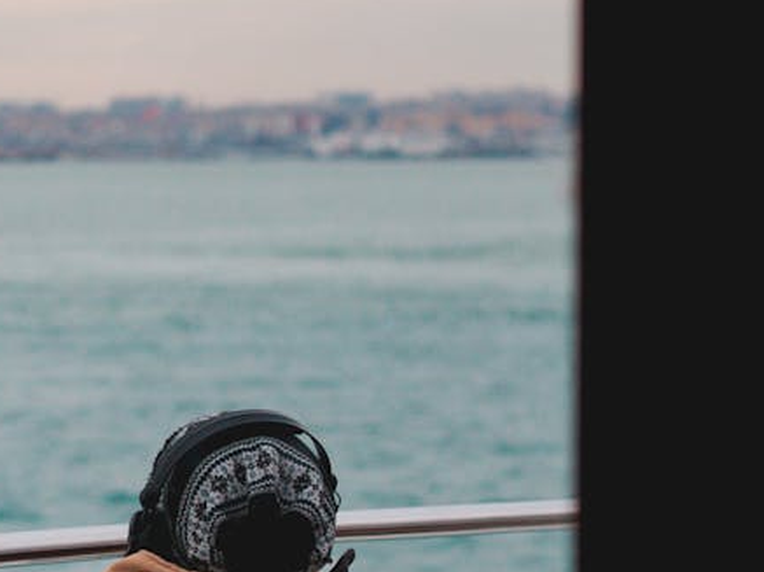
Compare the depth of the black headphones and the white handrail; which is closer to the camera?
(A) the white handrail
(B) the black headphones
(B) the black headphones
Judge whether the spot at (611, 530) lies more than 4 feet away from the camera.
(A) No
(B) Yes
(B) Yes
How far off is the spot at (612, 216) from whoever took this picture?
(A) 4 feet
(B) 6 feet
(B) 6 feet
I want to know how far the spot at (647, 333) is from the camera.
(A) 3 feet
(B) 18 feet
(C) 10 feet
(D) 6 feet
(D) 6 feet
